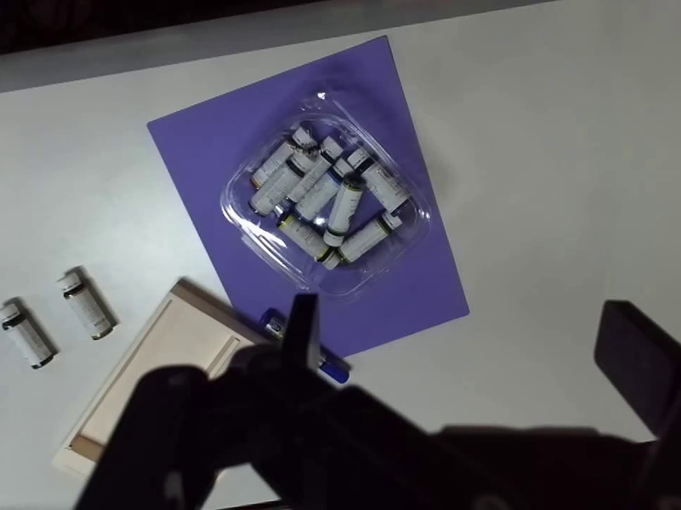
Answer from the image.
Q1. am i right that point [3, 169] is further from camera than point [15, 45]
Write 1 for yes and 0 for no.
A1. 0

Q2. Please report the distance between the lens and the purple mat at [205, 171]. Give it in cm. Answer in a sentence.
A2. The purple mat at [205, 171] lies at roughly 56.3 centimeters from the camera.

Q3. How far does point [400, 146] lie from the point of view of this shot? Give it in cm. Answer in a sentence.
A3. From the lens, point [400, 146] is about 55.6 centimeters away.

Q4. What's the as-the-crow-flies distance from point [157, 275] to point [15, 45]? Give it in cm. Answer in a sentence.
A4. Between point [157, 275] and point [15, 45], the distance is 97.7 centimeters.

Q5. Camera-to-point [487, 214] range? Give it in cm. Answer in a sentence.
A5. Point [487, 214] appears at a camera distance of 58.5 centimeters.

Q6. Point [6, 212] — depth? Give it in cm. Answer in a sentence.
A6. In camera coordinates, point [6, 212] has a depth of 57.6 centimeters.

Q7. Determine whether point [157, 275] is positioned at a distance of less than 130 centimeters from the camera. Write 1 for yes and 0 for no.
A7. 1

